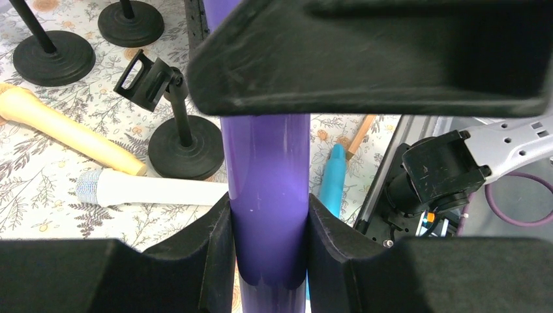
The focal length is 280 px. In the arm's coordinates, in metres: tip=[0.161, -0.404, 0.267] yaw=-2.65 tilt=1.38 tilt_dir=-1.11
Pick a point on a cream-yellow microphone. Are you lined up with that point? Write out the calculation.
Cream-yellow microphone: at (23, 109)
Where the gripper would land, going straight down: (273, 194)
Offset right in the picture ≈ -0.309 m
Offset up in the picture ≈ 0.182 m
Picture right, in the arm's axes = (cos(yaw), sin(yaw)) = (cos(-2.65), sin(-2.65)) = (-0.882, -0.472)
Picture up, in the arm's axes = (-sin(yaw), cos(yaw)) = (0.472, -0.882)
Move = offset right × picture right + offset up × picture up = -0.309 × (-0.882, -0.472) + 0.182 × (0.472, -0.882) = (0.358, -0.015) m
Target = tip + move = (0.161, -0.404) + (0.358, -0.015) = (0.519, -0.419) m
Length of the move = √(0.358² + (-0.015)²) = 0.358 m
Lined up (within 0.02 m)? 0.358 ≥ 0.02, so no
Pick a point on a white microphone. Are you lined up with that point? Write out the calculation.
White microphone: at (108, 187)
Where the gripper would land, going straight down: (273, 194)
Offset right in the picture ≈ -0.172 m
Offset up in the picture ≈ 0.077 m
Picture right, in the arm's axes = (cos(yaw), sin(yaw)) = (cos(-2.65), sin(-2.65)) = (-0.882, -0.472)
Picture up, in the arm's axes = (-sin(yaw), cos(yaw)) = (0.472, -0.882)
Move = offset right × picture right + offset up × picture up = -0.172 × (-0.882, -0.472) + 0.077 × (0.472, -0.882) = (0.188, 0.013) m
Target = tip + move = (0.161, -0.404) + (0.188, 0.013) = (0.349, -0.391) m
Length of the move = √(0.188² + 0.013²) = 0.188 m
Lined up (within 0.02 m)? 0.188 ≥ 0.02, so no
